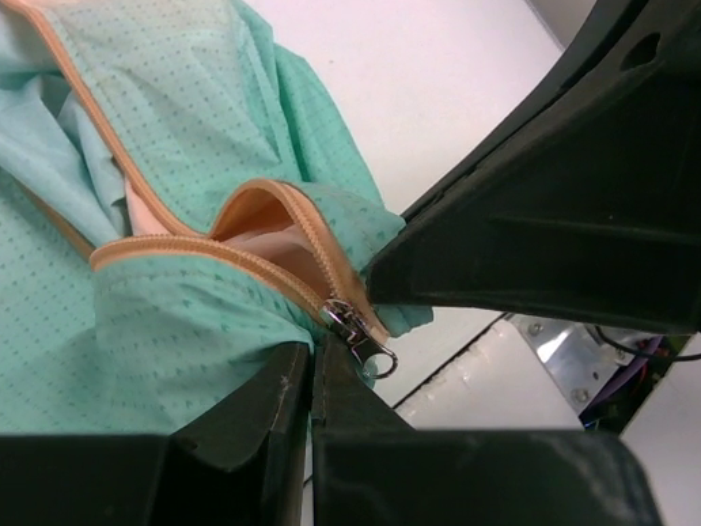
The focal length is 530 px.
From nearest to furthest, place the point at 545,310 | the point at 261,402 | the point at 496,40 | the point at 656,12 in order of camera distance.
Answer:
the point at 261,402 → the point at 656,12 → the point at 545,310 → the point at 496,40

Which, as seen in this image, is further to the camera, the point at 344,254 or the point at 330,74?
the point at 330,74

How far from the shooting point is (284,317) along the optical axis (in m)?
0.144

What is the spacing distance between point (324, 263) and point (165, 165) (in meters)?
0.175

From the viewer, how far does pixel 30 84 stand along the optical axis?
0.286m

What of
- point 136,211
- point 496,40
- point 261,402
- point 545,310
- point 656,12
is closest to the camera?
point 261,402

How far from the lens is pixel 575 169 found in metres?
0.131

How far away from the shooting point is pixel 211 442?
7.7 centimetres

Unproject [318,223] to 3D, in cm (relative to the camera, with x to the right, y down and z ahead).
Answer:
(-0.9, -1.1, 14.9)

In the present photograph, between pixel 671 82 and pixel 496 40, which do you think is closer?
pixel 671 82

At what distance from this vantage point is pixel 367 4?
48.8cm

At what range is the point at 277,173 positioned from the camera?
331 mm

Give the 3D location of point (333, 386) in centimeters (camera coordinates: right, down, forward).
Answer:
(-0.4, 2.3, 10.3)

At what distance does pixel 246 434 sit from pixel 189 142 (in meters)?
0.250

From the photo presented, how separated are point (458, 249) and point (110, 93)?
0.225 metres

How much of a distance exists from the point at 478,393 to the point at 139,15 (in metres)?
0.310

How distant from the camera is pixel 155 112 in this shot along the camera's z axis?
0.951 ft

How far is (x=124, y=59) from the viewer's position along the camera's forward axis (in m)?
0.287

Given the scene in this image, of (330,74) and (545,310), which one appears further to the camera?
(330,74)

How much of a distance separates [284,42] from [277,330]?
335 mm

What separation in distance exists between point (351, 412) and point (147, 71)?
263 mm

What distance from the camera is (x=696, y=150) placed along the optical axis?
0.415 ft

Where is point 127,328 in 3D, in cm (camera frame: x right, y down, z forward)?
(-6.4, 1.8, 15.0)
